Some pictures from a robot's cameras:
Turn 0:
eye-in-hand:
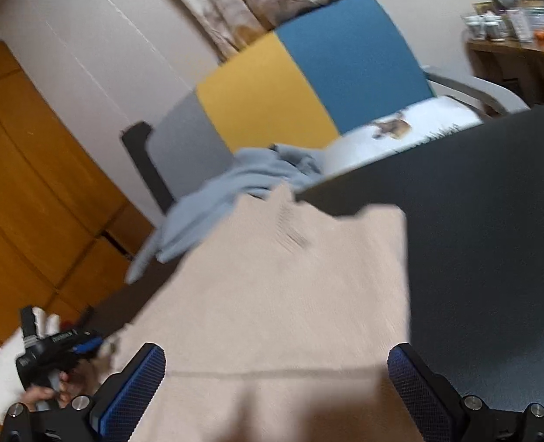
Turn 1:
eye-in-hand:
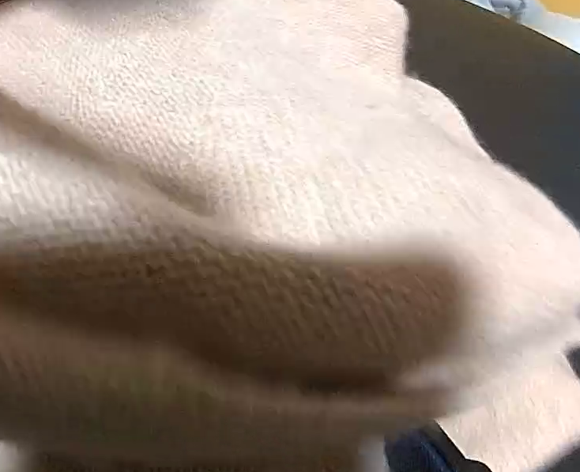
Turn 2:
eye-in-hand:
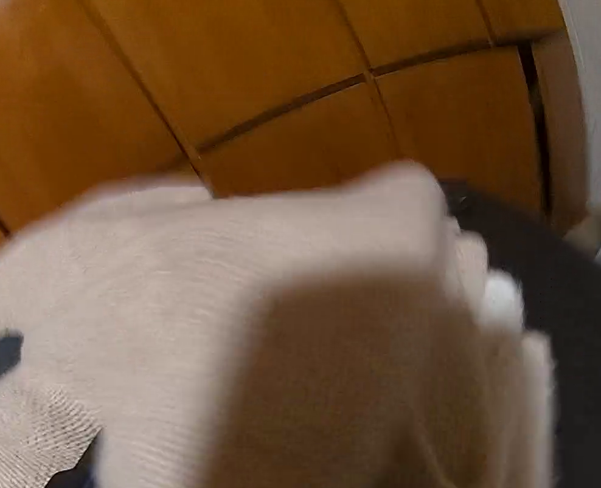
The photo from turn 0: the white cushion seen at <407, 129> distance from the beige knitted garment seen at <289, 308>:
0.56 m.
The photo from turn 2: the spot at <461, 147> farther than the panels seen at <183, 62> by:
0.22 m.
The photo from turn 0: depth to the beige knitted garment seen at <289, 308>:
0.25 m.
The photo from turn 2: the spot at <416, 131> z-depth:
0.73 m.
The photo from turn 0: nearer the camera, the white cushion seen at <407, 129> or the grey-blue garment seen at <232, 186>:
The white cushion.
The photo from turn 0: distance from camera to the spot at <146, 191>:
1.52 m.
